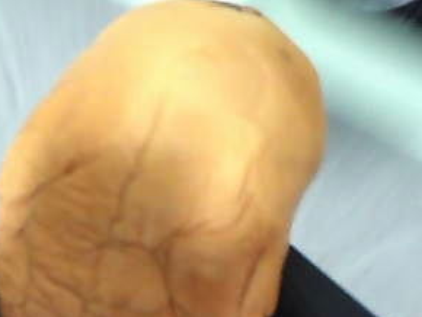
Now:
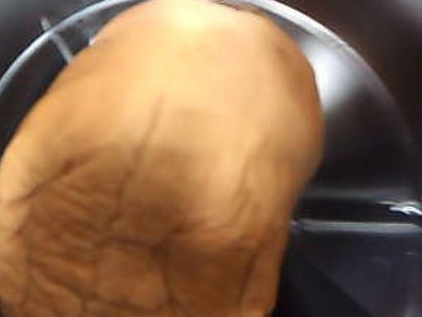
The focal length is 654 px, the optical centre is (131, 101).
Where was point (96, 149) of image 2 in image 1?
moved
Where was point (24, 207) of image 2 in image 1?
moved
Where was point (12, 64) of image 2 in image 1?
out of view
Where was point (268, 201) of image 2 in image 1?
moved
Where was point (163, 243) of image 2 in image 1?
moved
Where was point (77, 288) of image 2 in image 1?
moved
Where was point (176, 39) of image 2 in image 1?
moved
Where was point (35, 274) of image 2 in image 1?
moved
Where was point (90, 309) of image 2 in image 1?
moved
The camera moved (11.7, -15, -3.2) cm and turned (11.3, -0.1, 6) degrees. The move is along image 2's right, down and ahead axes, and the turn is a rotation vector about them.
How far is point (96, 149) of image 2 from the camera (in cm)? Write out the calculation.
Same point in image 1: it moved, so can't triangulate
Depth ≈ 9.1 cm
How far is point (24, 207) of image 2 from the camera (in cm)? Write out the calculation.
Same point in image 1: it moved, so can't triangulate
Depth ≈ 9.3 cm
